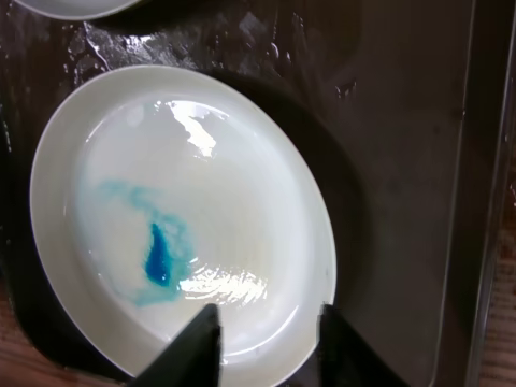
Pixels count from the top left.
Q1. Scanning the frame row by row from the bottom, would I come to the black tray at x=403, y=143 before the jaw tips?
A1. no

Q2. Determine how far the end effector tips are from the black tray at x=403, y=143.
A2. ~10.0 cm

